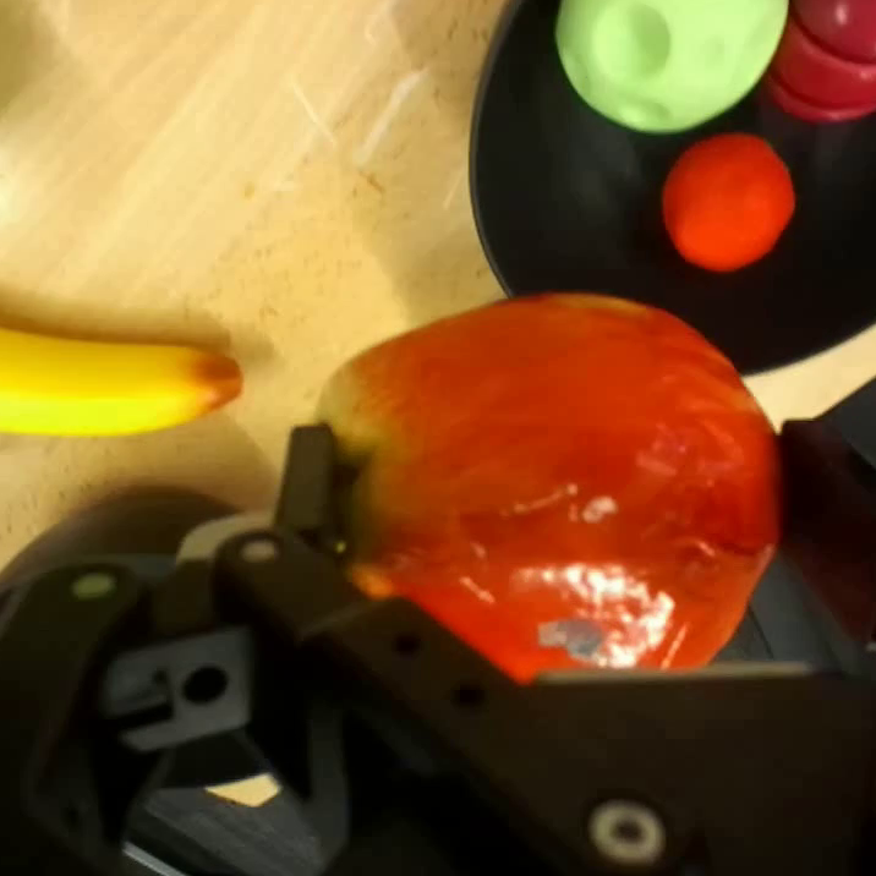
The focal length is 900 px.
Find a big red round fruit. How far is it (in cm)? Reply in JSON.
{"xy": [590, 399], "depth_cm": 13.4}
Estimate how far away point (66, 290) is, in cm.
34.4
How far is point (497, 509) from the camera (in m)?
0.129
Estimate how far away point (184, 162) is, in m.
0.316
